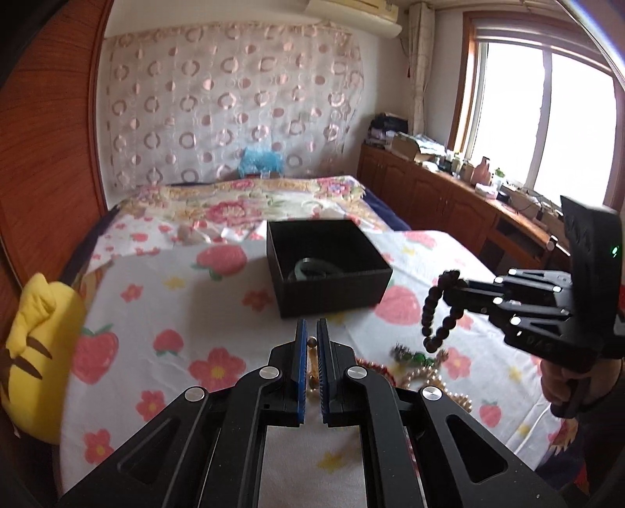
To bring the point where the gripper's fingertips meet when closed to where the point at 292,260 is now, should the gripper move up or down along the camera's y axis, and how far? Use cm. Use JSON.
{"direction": "up", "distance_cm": 4.3}

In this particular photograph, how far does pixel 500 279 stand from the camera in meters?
0.167

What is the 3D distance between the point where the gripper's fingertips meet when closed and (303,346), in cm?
3.3

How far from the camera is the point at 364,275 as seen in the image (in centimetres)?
25.2

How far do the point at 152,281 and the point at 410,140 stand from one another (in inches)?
73.65

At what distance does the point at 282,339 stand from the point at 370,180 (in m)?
2.159

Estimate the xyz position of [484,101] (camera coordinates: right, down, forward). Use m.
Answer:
(1.468, -1.401, 1.269)

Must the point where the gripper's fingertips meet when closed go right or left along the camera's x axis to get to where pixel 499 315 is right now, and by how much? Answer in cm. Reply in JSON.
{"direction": "right", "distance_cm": 13.3}

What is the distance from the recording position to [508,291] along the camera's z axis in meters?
0.153

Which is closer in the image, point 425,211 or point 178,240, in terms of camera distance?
point 178,240

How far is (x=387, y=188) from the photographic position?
6.312 feet

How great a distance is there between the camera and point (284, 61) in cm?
144.1

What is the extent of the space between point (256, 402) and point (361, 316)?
22.8 centimetres

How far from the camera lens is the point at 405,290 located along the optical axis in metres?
0.325

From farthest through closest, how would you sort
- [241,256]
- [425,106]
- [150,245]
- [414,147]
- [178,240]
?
[425,106], [414,147], [178,240], [150,245], [241,256]

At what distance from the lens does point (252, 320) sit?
0.255 meters

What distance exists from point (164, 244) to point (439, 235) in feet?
2.936

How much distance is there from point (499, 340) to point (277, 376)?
1.116 feet

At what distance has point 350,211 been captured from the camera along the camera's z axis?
3.962 feet

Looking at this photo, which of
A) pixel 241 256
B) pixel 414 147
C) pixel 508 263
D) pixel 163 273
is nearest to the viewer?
pixel 163 273

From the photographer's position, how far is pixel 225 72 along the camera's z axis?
1.347 m

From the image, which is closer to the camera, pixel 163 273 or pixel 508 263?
pixel 163 273

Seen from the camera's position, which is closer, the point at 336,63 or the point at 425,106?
the point at 336,63

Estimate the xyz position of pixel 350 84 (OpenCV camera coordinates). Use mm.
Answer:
(342, -1639, 1697)

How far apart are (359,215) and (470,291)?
1070mm

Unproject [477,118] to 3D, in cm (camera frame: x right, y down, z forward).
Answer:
(141.2, -125.9, 139.1)

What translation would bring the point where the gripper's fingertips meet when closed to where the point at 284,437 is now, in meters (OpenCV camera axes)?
(-0.022, 0.104, 0.028)
